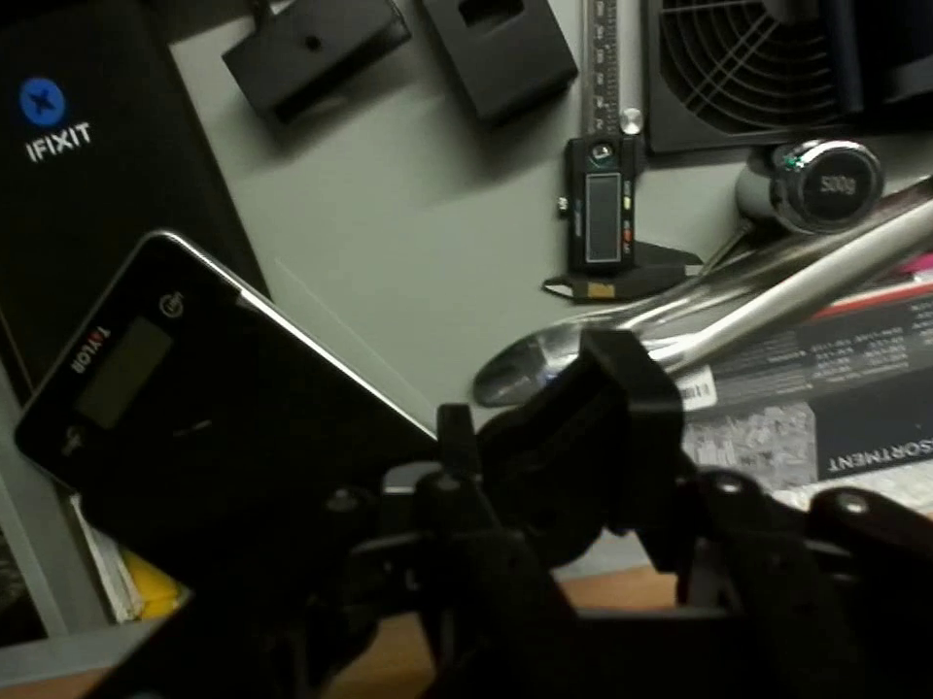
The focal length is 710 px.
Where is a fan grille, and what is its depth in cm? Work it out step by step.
Position in the image: (744, 61)
Endpoints: (661, 66), (831, 66)
Size in the image = 831 - 661 = 170 px
Actual size ≈ 7.0 cm
Distance = focal length × actual size / size in the image = 710 × 7.0 / 170 = 29.2 cm
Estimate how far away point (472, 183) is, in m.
0.349
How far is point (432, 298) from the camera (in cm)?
36.5
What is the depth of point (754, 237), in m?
0.333
